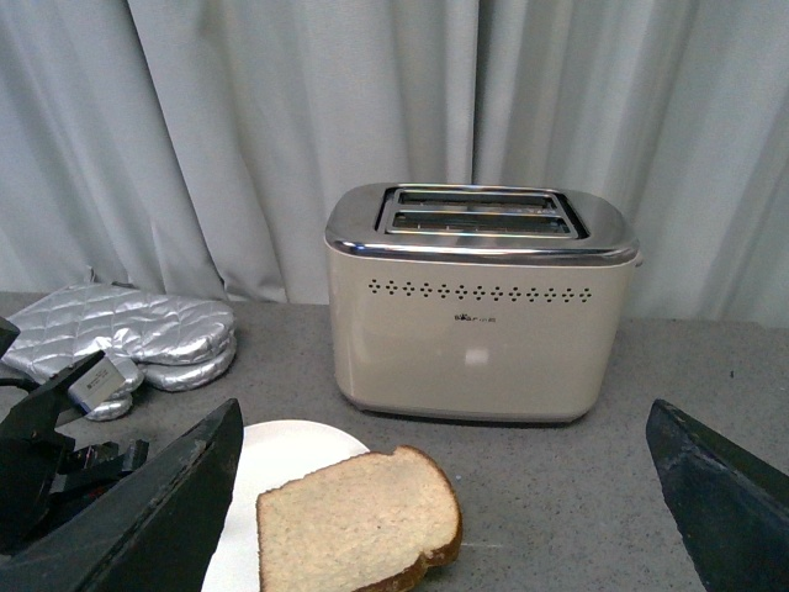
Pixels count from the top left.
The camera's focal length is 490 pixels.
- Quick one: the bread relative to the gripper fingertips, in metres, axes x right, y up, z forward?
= (-0.027, -0.130, 0.239)
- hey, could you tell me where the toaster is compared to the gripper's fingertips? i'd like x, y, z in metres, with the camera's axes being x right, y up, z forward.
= (0.056, 0.026, 0.279)
